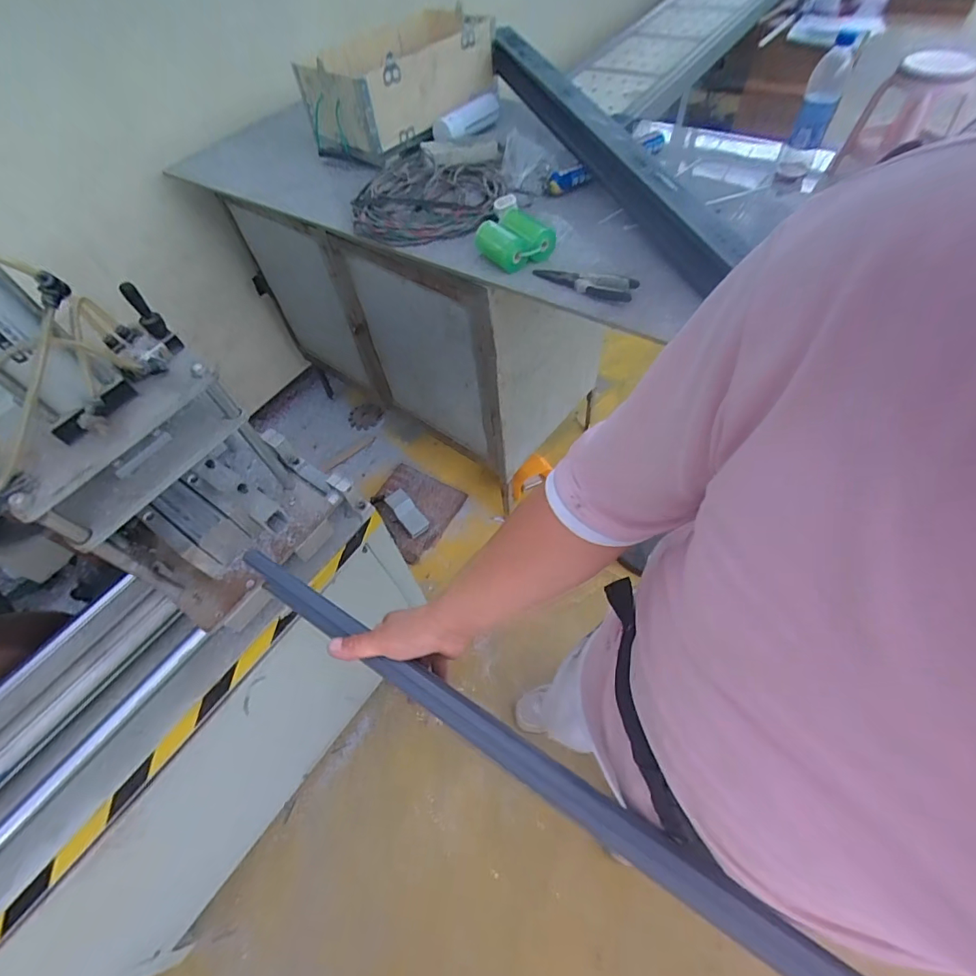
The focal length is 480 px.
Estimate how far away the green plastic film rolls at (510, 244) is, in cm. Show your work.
Edges: (483, 222), (545, 260)
Actual size across the view ≈ 14.1 cm
Apparent size = √((545 − 483)² + (260 − 222)²) = 73 px
Depth = focal length × actual size / apparent size = 480 × 14.1 / 73 = 92.7 cm
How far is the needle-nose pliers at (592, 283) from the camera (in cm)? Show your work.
Edges: (532, 272), (639, 285)
Actual size across the view ≈ 19.4 cm
Apparent size = √((639 − 532)² + (285 − 272)²) = 108 px
Depth = focal length × actual size / apparent size = 480 × 19.4 / 108 = 86.2 cm
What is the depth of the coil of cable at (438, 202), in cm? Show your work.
Edges: (358, 193), (503, 193)
Actual size across the view ≈ 32.1 cm
Apparent size = 503 − 358 = 145 px
Depth = focal length × actual size / apparent size = 480 × 32.1 / 145 = 106.3 cm
